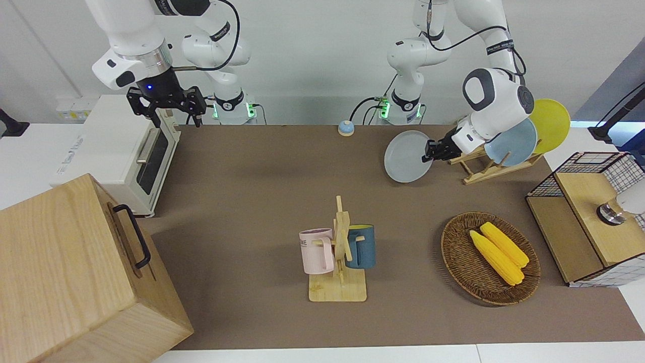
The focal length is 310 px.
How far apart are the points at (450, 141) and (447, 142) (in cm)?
1.1
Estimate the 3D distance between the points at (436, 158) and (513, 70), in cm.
32.2
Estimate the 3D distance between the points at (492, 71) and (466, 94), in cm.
7.7
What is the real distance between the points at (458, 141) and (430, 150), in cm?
13.4
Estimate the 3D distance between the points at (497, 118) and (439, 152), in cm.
21.2
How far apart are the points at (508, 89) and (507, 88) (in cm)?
0.3
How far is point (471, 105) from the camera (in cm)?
83.2
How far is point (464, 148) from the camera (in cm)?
84.1
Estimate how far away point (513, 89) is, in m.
0.755
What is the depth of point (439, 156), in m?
1.005
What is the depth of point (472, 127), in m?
0.842
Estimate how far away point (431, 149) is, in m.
0.961
